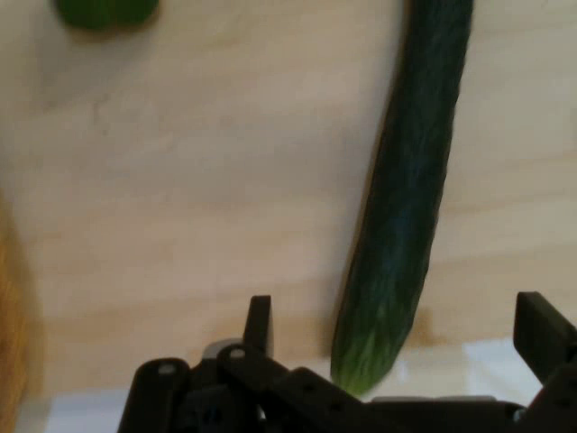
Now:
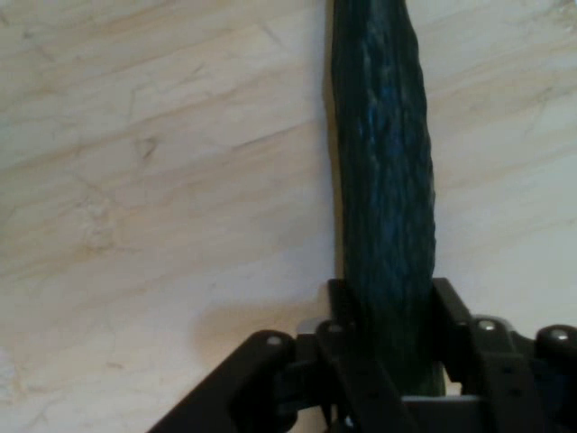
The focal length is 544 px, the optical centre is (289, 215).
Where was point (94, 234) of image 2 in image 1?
[225, 33]
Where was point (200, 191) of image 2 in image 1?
[301, 15]
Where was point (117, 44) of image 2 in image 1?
out of view
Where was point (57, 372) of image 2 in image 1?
[188, 117]
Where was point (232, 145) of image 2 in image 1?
out of view
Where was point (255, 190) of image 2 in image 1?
[338, 20]
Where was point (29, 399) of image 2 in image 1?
[168, 131]
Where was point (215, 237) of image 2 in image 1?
[305, 47]
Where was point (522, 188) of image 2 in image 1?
[522, 43]
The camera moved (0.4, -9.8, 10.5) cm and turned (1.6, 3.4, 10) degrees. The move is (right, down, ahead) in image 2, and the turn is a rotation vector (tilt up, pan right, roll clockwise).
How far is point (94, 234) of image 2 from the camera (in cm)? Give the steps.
In image 1: (225, 33)
Lens distortion: small
Corrected for the turn = (225, 33) rotated by (-1.6, -3.4, -10) degrees = (163, 65)
Disparity in y = 65 − 234 = -169 px
Pixels from centre = 65 − 215 = -150 px
Depth = (focal length × move down − pixels from centre × move ahead) ÷ disparity = (544 × (-9.8) − (-150) × 10.5) ÷ (-169) = (-5331.2 − (-1575)) ÷ (-169) = -3756.2 ÷ (-169) = 22.2 cm
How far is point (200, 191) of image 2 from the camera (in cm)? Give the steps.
In image 1: (301, 15)
Lens distortion: small
Corrected for the turn = (301, 15) rotated by (-1.6, -3.4, -10) degrees = (236, 35)
Disparity in y = 35 − 191 = -156 px
Pixels from centre = 35 − 215 = -180 px
Depth = (focal length × move down − pixels from centre × move ahead) ÷ disparity = (544 × (-9.8) − (-180) × 10.5) ÷ (-156) = (-5331.2 − (-1890)) ÷ (-156) = -3441.2 ÷ (-156) = 22.1 cm
